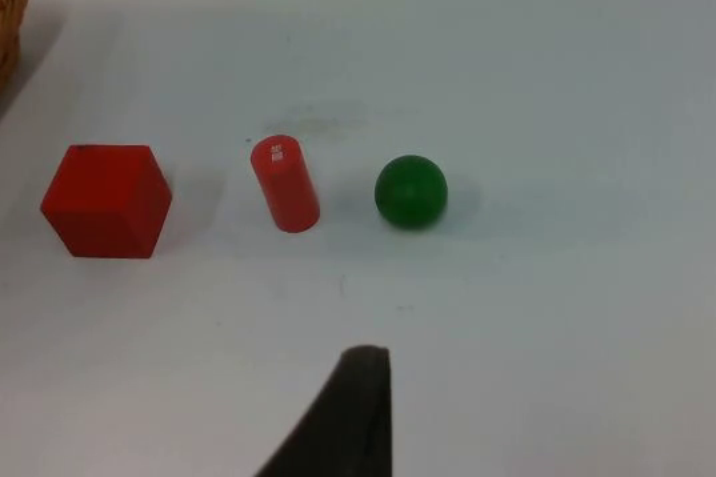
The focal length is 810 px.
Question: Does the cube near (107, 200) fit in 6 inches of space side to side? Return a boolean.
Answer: true

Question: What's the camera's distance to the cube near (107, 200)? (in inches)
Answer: 17.9 inches

